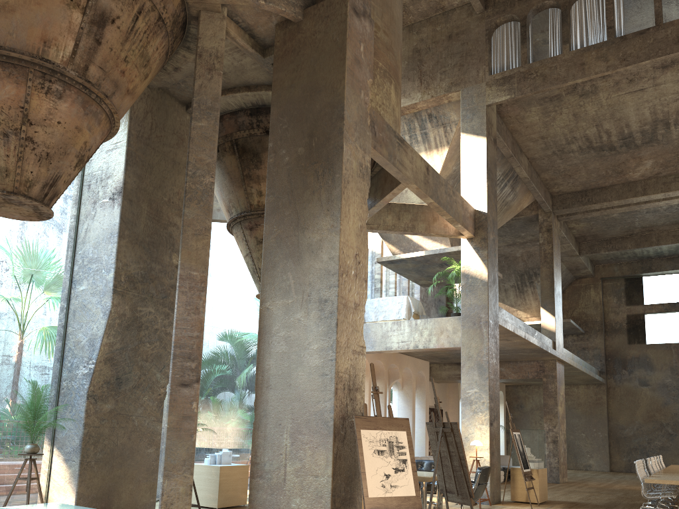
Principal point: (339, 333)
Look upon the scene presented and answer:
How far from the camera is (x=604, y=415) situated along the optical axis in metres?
25.9

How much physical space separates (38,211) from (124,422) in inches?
129

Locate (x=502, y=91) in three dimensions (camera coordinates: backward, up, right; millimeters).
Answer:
(-13069, 5433, 3651)

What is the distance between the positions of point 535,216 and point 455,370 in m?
5.93

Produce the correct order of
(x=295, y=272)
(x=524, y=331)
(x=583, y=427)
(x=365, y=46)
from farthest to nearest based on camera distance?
1. (x=583, y=427)
2. (x=524, y=331)
3. (x=365, y=46)
4. (x=295, y=272)

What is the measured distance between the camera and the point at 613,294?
26815 millimetres

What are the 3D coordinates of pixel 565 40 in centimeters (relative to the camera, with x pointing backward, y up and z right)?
(-1247, 626, 483)

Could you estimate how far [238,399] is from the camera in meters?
51.1

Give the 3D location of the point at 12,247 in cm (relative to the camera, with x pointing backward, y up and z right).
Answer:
(-4050, 596, -2270)

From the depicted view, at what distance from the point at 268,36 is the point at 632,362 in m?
23.6

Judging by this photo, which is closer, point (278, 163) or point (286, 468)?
point (286, 468)

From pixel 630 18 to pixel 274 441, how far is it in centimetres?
1764

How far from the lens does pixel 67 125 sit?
20.3ft

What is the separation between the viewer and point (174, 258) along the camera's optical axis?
8946mm

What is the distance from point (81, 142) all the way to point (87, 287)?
2486mm

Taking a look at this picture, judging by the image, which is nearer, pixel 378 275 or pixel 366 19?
pixel 366 19

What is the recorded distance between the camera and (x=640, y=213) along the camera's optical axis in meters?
20.7

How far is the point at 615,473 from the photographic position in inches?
965

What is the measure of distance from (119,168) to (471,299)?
7.60m

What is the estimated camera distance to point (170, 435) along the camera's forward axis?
20.4 ft

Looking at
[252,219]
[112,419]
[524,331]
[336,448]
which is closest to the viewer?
[336,448]

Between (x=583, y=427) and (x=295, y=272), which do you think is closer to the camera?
(x=295, y=272)

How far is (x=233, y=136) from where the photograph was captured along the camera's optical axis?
370 inches
